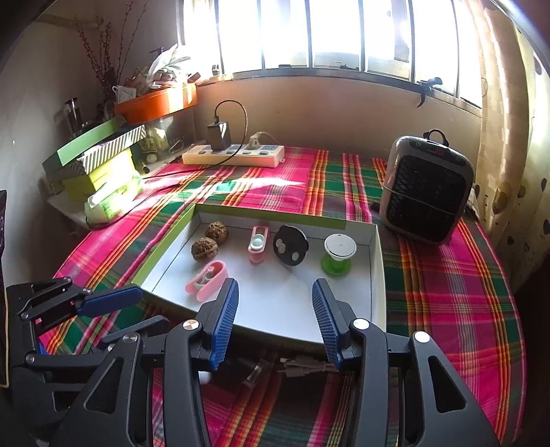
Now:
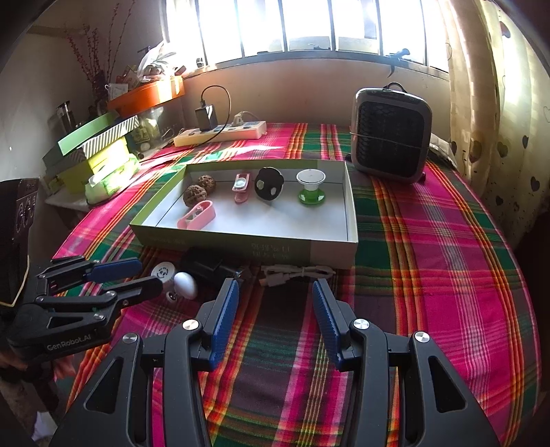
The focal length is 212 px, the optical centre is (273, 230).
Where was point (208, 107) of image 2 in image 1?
[222, 125]
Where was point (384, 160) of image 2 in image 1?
[415, 222]
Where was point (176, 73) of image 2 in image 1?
[189, 80]
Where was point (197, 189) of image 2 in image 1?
[208, 244]
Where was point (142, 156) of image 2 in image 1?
[147, 171]
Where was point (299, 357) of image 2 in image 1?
[312, 442]
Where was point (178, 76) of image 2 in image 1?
[191, 83]
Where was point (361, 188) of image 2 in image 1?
[388, 253]
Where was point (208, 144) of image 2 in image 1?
[220, 167]
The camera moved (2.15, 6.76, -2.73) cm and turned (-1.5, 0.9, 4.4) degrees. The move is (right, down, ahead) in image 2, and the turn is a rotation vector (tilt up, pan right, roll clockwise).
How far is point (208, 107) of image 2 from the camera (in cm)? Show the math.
In image 1: (222, 125)
Lens distortion: too large to triangulate
Depth by eye ≈ 45.2 cm
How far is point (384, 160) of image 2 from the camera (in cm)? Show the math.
In image 1: (415, 222)
Lens distortion: too large to triangulate
Depth by eye ≈ 25.6 cm
